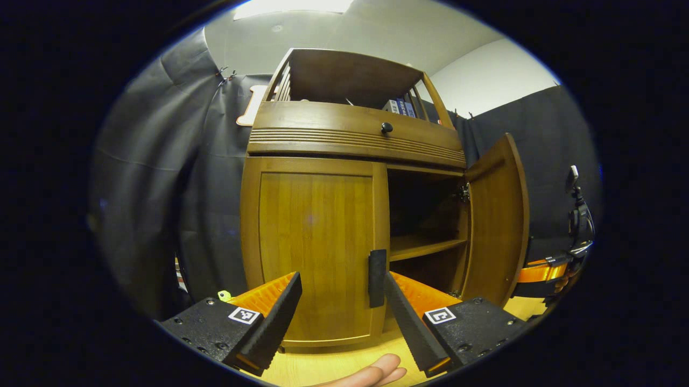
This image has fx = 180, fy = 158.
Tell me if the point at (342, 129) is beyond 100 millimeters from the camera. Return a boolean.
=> true
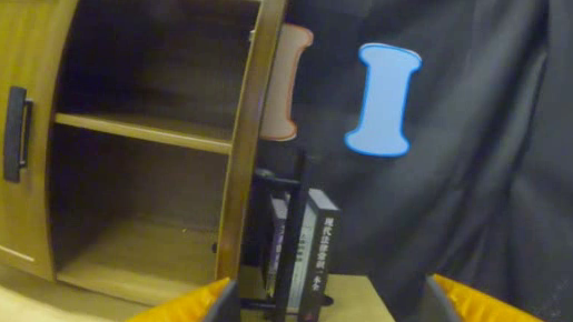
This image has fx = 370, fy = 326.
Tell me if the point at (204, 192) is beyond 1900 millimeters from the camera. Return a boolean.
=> false
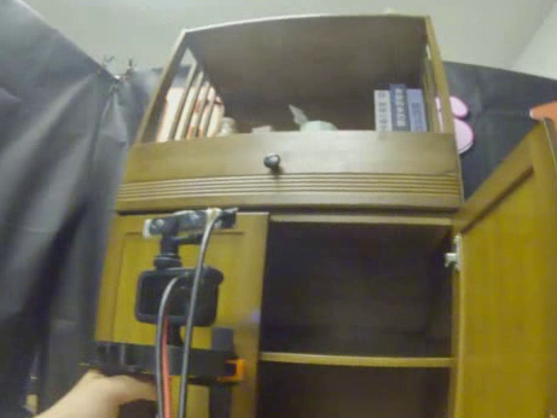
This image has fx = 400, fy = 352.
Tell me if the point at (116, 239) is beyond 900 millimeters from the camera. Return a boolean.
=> false
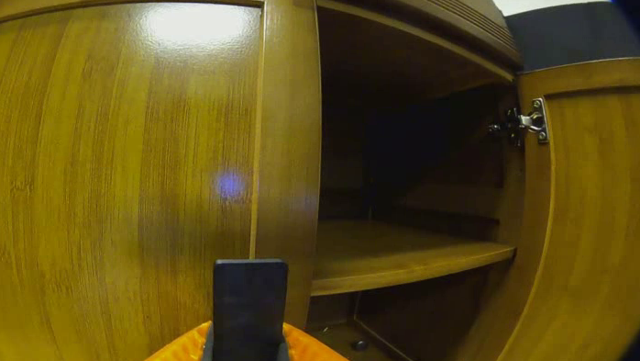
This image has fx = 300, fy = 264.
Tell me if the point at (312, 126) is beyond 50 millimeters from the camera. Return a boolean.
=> true
